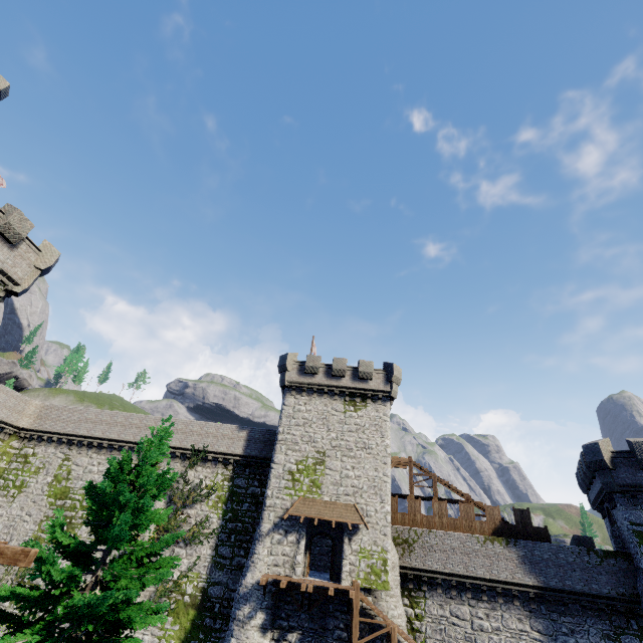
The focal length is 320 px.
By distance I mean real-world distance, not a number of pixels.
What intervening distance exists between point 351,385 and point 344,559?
1312 cm

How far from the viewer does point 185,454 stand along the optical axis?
29.8m

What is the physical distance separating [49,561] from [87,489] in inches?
89.4

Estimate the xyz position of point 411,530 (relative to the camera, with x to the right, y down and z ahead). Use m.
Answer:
(7.16, 16.68, 25.59)

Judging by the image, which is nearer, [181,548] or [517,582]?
[517,582]

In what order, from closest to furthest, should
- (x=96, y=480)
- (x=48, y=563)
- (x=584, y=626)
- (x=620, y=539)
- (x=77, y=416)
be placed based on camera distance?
1. (x=48, y=563)
2. (x=584, y=626)
3. (x=620, y=539)
4. (x=96, y=480)
5. (x=77, y=416)

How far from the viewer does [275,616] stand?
2167cm

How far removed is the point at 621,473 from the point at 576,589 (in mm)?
8311

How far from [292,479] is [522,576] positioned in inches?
689

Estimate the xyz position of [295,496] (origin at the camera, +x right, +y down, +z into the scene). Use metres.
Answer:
(-2.01, 13.78, 25.27)

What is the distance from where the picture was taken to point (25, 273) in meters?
21.3

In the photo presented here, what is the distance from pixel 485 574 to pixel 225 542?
1979 cm

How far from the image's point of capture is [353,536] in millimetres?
23844

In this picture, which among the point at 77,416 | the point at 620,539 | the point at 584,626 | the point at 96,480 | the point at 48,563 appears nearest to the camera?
the point at 48,563

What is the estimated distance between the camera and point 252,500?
2772 cm

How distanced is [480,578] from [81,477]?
33.5 m

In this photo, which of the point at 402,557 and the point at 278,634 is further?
the point at 402,557

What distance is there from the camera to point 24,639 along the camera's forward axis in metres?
8.33

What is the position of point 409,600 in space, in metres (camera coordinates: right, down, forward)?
(6.47, 20.51, 23.66)

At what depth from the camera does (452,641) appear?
21.9 metres

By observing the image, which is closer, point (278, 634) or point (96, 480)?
point (278, 634)

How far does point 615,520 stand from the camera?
23969 mm

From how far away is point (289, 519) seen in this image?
2439 cm
